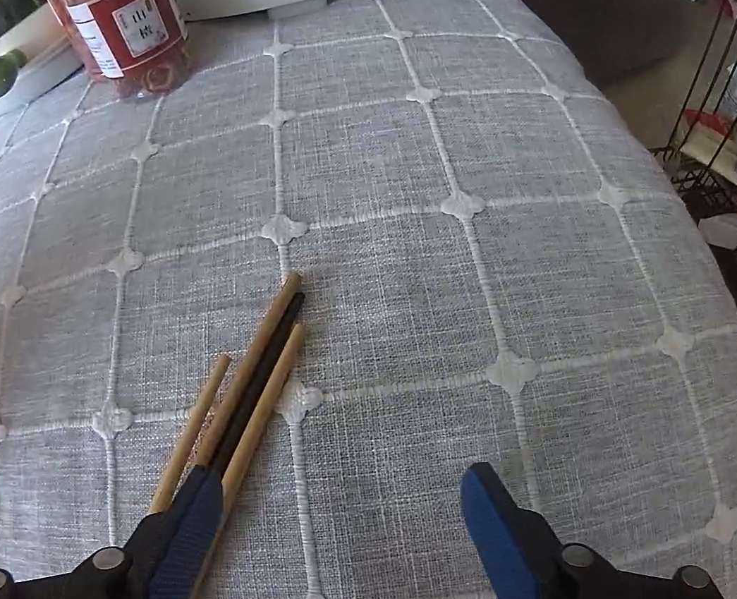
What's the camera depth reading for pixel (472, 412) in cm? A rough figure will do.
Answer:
13
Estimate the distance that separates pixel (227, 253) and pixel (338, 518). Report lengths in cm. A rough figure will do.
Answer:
11
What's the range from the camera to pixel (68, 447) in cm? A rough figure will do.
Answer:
13
